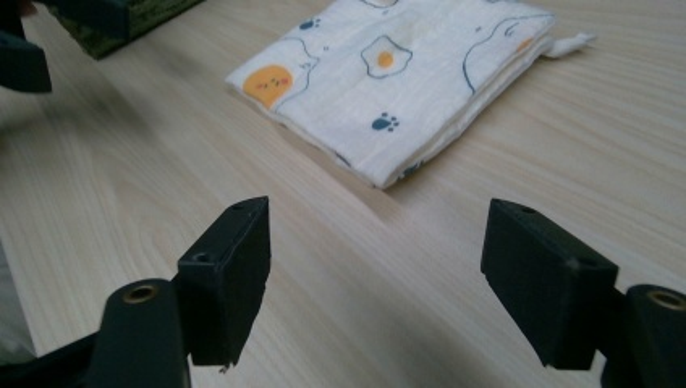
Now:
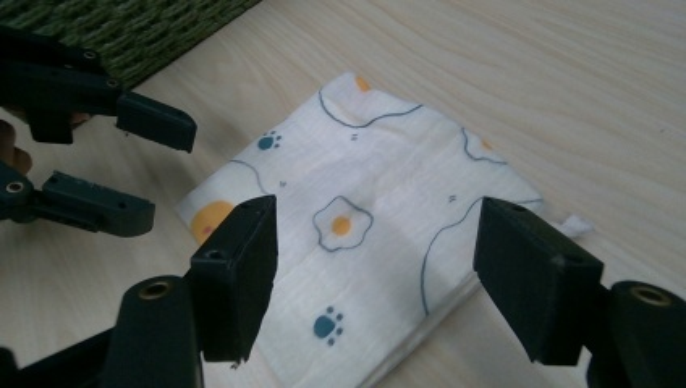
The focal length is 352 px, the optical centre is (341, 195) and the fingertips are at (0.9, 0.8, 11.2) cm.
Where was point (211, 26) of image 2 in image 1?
out of view
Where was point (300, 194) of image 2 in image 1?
[344, 50]
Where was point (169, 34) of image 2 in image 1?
out of view
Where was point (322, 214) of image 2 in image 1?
[369, 50]
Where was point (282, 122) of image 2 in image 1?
[319, 14]
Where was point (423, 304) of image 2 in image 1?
[469, 85]
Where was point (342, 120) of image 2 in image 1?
[373, 3]
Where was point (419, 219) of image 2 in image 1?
[452, 46]
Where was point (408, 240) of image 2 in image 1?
[446, 58]
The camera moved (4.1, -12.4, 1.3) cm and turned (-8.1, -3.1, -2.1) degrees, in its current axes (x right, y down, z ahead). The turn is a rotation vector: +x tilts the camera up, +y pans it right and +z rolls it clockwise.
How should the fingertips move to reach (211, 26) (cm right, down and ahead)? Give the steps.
Match in image 1: out of view, so can't triangulate
Estimated depth ~ 29.3 cm
Right of the camera ~ -10.9 cm
Down from the camera ~ -14.2 cm
Offset = (right, down, depth) - fingertips = (-10.9, -14.2, 29.3) - (0.9, 0.8, 11.2) = (-11.8, -15.0, 18.1) cm
Between the fingers? no
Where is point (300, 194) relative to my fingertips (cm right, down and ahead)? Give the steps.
Match in image 1: (344, 50)
Lens distortion: small
Corrected for the turn = (344, 50) rotated by (8.1, 3.1, 2.1) degrees = (371, -12)
Parallax in y = -12 - 194 = -206 px
Pixels from centre = -12 - 195 = -207 px
Depth = (focal length * move down - pixels from centre * move ahead) / parallax = (352 * (-12.4) - (-207) * 1.3) / (-206) = (-4364.8 - (-269.1)) / (-206) = -4095.7 / (-206) = 19.9 cm
Right of the camera = (x - centre x) * depth / focal length = (300 - 341) * 19.9 / 352 = -2.3 cm
Down from the camera = (y - centre y) * depth / focal length = (194 - 195) * 19.9 / 352 = -0.1 cm
Offset = (right, down, depth) - fingertips = (-2.3, -0.1, 19.9) - (0.9, 0.8, 11.2) = (-3.2, -0.9, 8.7) cm
Between the fingers? no
